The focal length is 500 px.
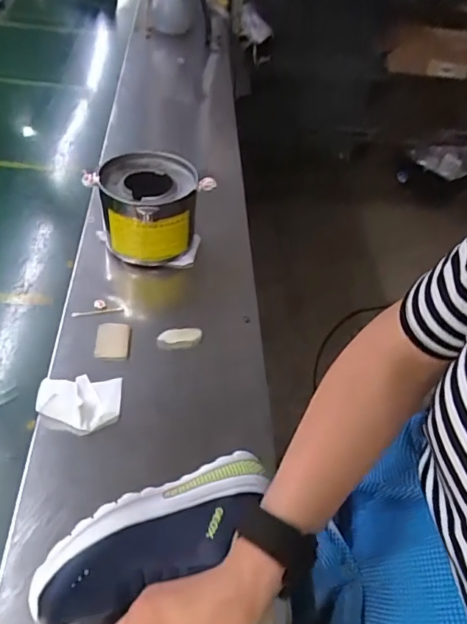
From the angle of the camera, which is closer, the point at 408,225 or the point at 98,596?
the point at 98,596

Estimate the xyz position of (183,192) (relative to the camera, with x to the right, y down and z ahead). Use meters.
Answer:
(-0.069, -0.165, 0.691)

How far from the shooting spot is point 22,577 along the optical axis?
452 millimetres

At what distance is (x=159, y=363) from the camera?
0.637 meters

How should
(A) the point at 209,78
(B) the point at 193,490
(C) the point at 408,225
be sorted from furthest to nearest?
(C) the point at 408,225
(A) the point at 209,78
(B) the point at 193,490

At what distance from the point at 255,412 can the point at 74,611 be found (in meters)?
0.283

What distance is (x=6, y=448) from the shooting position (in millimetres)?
563

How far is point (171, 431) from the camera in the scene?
0.591 metres

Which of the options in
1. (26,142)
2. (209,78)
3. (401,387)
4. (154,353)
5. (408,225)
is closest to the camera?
(401,387)

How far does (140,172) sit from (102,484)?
440mm

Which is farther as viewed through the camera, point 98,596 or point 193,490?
point 193,490

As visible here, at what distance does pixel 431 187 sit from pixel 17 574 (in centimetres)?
193.2

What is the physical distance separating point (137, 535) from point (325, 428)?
0.604ft

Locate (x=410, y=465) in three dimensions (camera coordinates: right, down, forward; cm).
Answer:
(13.7, 11.9, 38.5)

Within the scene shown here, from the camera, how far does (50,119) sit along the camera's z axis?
111.4cm

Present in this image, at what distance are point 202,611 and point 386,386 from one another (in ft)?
0.617

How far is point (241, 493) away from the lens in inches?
17.82

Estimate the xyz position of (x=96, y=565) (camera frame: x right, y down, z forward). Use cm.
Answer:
(-10.8, 19.9, 39.3)

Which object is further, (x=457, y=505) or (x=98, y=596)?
(x=98, y=596)

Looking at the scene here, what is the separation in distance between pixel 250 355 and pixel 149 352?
13.2cm

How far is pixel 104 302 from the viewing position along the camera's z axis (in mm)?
681

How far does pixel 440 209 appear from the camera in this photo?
77.49 inches

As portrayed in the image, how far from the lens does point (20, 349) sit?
65.3 cm
